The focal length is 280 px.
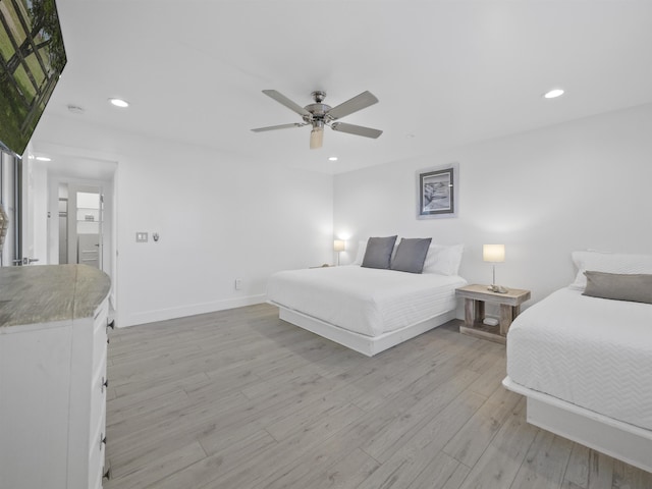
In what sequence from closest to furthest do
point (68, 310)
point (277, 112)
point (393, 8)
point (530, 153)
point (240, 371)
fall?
point (68, 310)
point (393, 8)
point (240, 371)
point (277, 112)
point (530, 153)

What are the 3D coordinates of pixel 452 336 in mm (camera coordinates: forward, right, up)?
(3211, 1441, -1047)

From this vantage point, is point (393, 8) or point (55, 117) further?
point (55, 117)

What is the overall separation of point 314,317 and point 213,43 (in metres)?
2.53

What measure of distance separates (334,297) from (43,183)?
437 cm

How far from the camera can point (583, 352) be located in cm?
147

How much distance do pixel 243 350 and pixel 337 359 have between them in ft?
3.07

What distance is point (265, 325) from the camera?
140 inches

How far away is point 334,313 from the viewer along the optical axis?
2.83m

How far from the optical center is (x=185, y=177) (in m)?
3.92

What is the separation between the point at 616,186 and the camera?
283 cm

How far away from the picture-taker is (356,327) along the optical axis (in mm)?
2625

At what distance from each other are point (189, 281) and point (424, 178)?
3783 millimetres

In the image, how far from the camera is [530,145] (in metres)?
3.36

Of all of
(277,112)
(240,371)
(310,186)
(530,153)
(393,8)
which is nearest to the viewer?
(393,8)

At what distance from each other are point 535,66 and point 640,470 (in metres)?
2.51

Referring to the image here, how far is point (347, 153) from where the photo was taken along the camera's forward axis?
4.31m

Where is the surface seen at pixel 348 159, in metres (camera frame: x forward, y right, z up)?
(4.66, 0.38, 1.40)

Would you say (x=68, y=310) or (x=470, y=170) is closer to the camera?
(x=68, y=310)

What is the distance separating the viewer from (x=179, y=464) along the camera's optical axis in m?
1.43

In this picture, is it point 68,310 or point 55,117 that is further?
point 55,117

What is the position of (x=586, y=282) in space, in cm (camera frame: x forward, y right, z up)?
(264, 243, -36)

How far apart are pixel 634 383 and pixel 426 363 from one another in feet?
4.57
